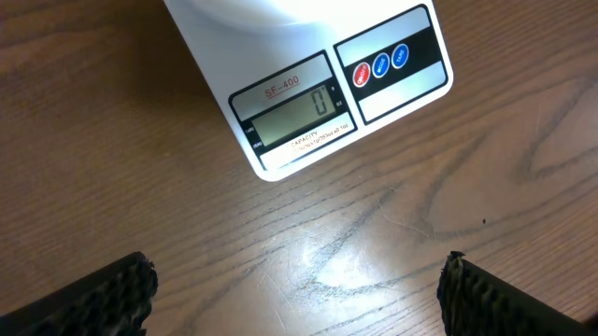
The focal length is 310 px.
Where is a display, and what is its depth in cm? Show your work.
Pixel: (310, 106)
Edge pixels: (258, 133), (330, 97)
Span in pixels = sqrt((330 - 258)**2 + (133 - 97)**2) = 80 px
Actual span ~ 5.1 cm
Depth = focal length * actual span / span in pixels = 310 * 5.1 / 80 = 19.8 cm
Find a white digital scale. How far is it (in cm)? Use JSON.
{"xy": [320, 68], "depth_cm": 18.9}
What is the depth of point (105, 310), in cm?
7.5
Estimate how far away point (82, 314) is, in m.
0.067
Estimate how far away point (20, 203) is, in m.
0.193
